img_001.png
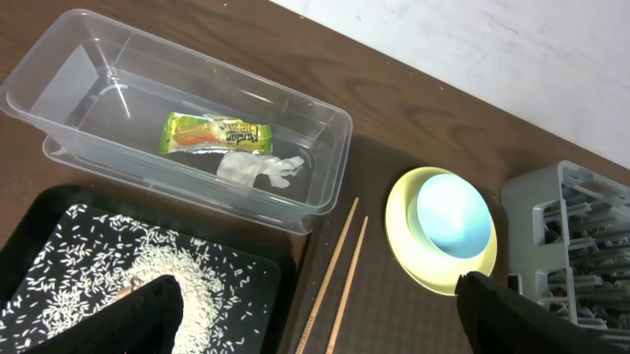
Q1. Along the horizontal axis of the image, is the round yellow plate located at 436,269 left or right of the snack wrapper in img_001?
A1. right

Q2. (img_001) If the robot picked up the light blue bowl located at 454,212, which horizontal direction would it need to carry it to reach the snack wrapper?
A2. left

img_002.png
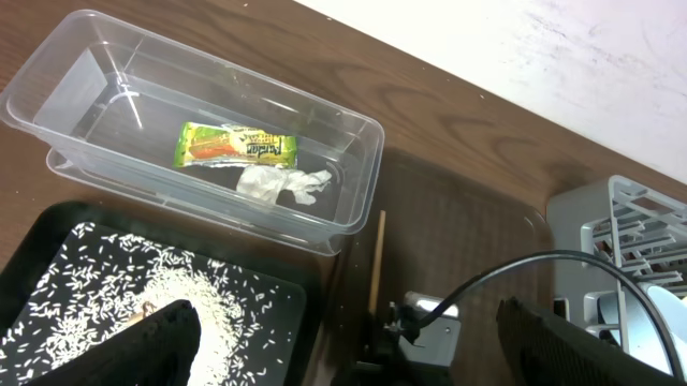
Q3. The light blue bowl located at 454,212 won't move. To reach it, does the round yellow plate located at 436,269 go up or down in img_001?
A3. up

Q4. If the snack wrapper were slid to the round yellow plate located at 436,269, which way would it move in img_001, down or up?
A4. down

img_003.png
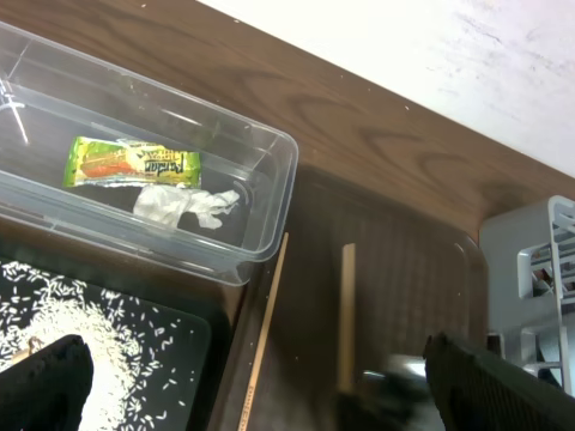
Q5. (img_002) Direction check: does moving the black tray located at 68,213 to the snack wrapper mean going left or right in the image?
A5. right

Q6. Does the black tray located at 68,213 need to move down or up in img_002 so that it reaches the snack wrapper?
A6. up

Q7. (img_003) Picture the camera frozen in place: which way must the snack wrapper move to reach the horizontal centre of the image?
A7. right

